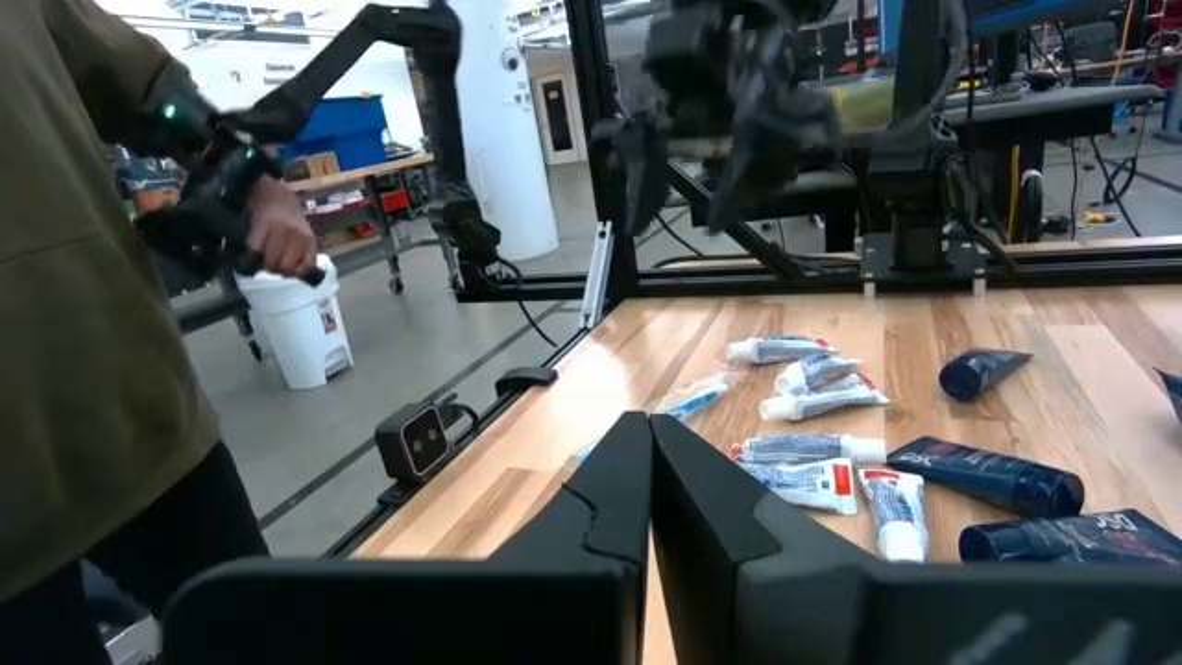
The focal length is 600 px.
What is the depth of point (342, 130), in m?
3.52
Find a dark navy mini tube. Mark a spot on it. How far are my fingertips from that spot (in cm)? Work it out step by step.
Where the fingertips would meet: pixel (649, 438), depth ≈ 10.9 cm
Dark navy mini tube: pixel (1037, 490), depth ≈ 32.1 cm
Ahead = object depth - fingertip depth = 32.1 - 10.9 = 21.2 cm
Right of the fingertips ≈ 23.0 cm
Down from the fingertips ≈ 6.4 cm
Straight-line distance = √(ahead² + right² + down²) = √(21.2² + 23.0² + 6.4²) = 31.9 cm
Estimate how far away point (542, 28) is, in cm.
505.3
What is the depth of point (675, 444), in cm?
9.0
